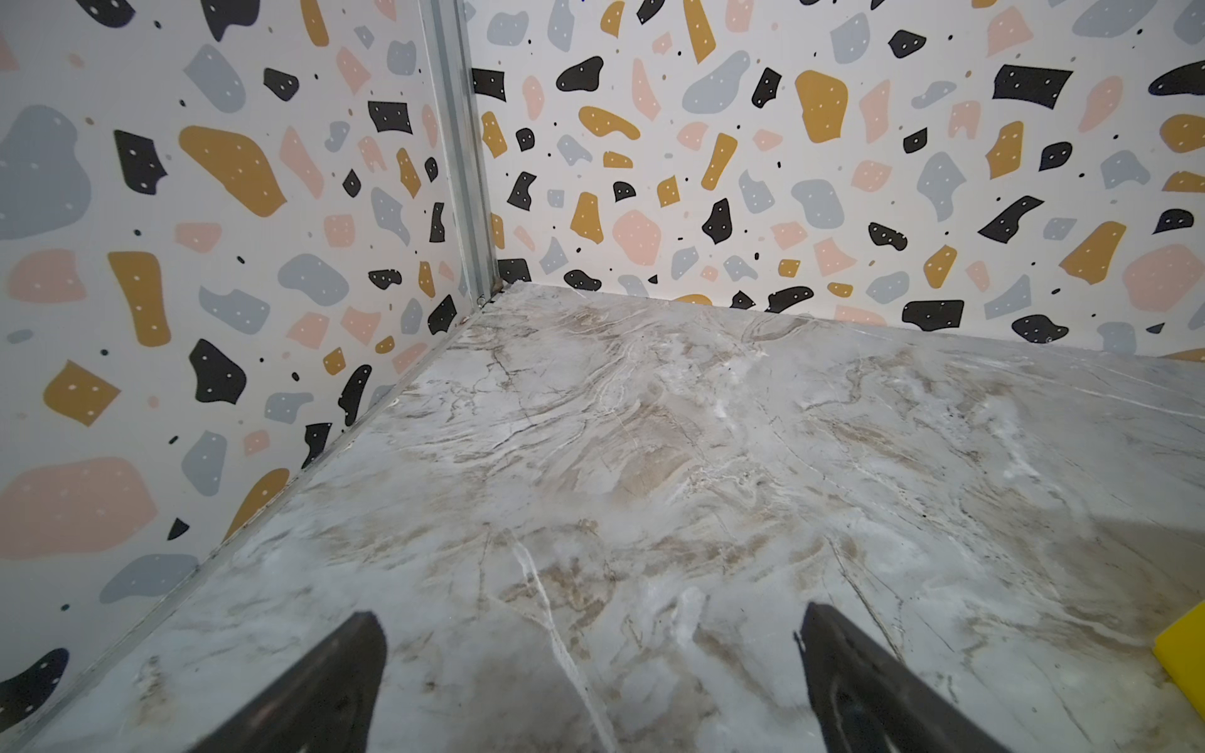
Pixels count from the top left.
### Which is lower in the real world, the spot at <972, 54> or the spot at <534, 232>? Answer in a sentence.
Of the spot at <972, 54> and the spot at <534, 232>, the spot at <534, 232> is lower.

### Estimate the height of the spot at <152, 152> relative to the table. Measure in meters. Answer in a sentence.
Measured up from the table, the spot at <152, 152> is at 0.170 meters.

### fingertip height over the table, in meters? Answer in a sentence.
The fingertips are 0.111 meters off the table.

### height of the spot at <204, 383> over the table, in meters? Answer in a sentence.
Measured up from the table, the spot at <204, 383> is at 0.053 meters.

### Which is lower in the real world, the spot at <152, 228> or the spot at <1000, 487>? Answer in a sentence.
Of the spot at <152, 228> and the spot at <1000, 487>, the spot at <1000, 487> is lower.

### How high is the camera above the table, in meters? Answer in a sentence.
The lens's height over the table is 0.207 meters.

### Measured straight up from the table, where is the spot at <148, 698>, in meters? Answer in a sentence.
Measured up from the table, the spot at <148, 698> is at 0.000 meters.

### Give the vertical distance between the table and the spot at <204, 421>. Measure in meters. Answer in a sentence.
Relative to the table, the height of the spot at <204, 421> is 0.033 meters.

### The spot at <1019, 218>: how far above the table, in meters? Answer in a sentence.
The spot at <1019, 218> is 0.083 meters above the table.

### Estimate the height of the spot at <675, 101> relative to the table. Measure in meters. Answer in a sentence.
The spot at <675, 101> is 0.171 meters above the table.

